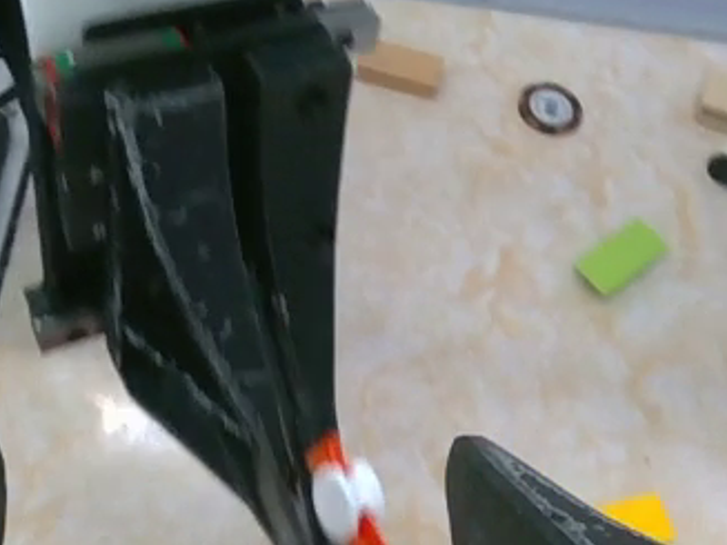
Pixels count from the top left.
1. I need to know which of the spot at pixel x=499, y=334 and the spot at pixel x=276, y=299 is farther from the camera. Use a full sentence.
Of the two, the spot at pixel x=499, y=334 and the spot at pixel x=276, y=299, the farther is the spot at pixel x=499, y=334.
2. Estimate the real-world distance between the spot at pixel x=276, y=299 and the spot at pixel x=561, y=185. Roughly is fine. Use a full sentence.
Taking depth into account, the spot at pixel x=276, y=299 and the spot at pixel x=561, y=185 are 399 mm apart.
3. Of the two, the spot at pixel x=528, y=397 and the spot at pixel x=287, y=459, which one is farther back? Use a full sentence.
Checking the spot at pixel x=528, y=397 against the spot at pixel x=287, y=459, the farther from the camera turns out to be the spot at pixel x=528, y=397.
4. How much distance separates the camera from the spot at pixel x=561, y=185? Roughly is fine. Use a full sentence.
The z-distance from the camera to the spot at pixel x=561, y=185 is 587 mm.
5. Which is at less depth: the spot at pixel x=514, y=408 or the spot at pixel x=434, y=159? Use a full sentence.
Checking the spot at pixel x=514, y=408 against the spot at pixel x=434, y=159, the one with less depth is the spot at pixel x=514, y=408.
